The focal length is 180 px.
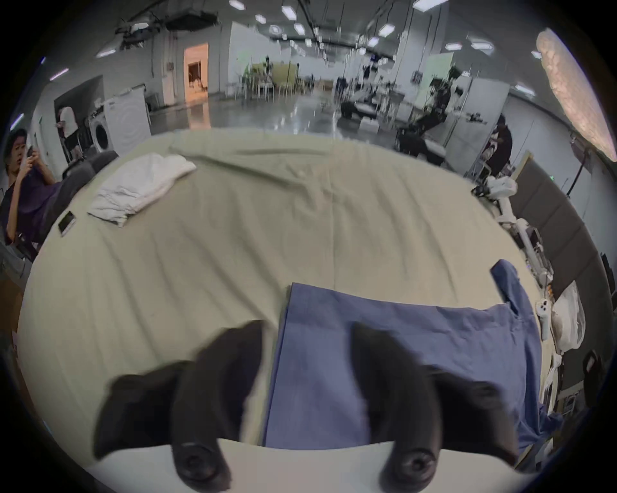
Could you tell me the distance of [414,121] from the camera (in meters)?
1.733

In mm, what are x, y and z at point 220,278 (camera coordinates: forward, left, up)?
(179, 94, -33)

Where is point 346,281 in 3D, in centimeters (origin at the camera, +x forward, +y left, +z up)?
(19.9, -4.2, -3.8)

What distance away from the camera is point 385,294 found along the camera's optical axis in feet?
0.636

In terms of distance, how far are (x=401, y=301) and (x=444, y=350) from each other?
0.079m

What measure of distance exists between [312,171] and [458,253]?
326 mm

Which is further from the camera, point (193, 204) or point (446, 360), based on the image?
point (193, 204)

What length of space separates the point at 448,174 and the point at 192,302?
0.890m

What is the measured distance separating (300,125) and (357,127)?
0.996 m

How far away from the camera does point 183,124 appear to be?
2.301m

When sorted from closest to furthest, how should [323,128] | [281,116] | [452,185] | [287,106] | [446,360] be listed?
[446,360] → [452,185] → [323,128] → [281,116] → [287,106]

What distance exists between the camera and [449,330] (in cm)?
16.6

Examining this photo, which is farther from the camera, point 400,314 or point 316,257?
point 316,257

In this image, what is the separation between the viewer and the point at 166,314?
14.1cm

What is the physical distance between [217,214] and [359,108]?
352.6 cm

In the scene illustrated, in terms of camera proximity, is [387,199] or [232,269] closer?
[232,269]

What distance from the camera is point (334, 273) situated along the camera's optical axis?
0.203m

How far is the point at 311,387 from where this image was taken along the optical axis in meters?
0.125

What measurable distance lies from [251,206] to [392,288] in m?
0.222

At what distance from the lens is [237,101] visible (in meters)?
3.427

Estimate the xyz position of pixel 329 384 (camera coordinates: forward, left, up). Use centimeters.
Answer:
(12.8, -1.8, -11.9)

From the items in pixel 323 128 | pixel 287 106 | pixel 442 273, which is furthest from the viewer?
pixel 287 106

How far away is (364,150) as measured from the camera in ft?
1.623
